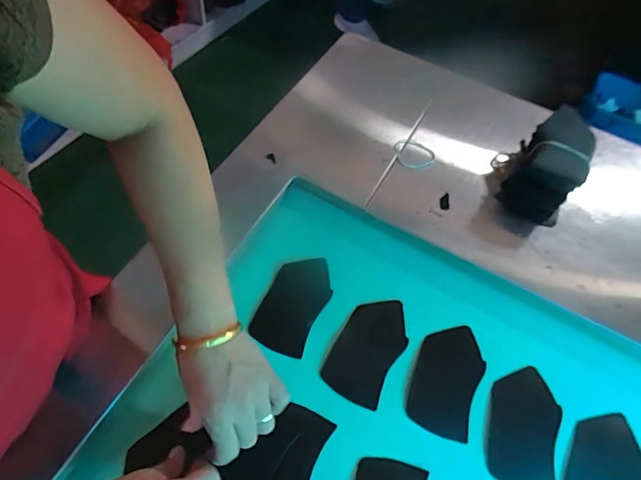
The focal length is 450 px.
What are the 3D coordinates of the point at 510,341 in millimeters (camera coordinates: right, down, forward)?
(227, 121, 535)

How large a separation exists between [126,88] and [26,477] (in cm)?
36.8

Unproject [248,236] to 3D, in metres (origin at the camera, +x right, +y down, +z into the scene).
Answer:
(-0.095, -0.005, 0.589)

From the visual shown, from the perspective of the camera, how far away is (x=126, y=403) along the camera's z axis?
464 millimetres

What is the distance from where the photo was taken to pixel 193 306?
0.382m

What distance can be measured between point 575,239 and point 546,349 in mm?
176

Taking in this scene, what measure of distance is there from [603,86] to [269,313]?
4.982 feet

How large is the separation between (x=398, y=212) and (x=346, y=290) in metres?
0.141

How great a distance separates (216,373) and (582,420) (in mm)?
406

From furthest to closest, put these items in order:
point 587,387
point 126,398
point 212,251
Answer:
point 587,387 > point 126,398 > point 212,251

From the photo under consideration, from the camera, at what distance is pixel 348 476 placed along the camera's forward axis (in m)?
0.458

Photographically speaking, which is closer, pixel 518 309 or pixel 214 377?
pixel 214 377

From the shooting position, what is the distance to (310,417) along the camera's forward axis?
475 millimetres

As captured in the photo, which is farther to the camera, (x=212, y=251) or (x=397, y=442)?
(x=397, y=442)

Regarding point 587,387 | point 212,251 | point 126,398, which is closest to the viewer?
point 212,251

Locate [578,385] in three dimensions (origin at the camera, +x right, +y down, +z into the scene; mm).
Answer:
(295, 167, 513)

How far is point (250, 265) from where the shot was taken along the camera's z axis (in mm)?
577

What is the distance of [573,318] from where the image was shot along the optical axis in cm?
54.2

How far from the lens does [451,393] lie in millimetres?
507

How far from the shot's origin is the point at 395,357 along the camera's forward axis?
0.517 metres

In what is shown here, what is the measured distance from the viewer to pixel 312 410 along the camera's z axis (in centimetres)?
48.6

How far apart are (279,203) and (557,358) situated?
39.1 centimetres
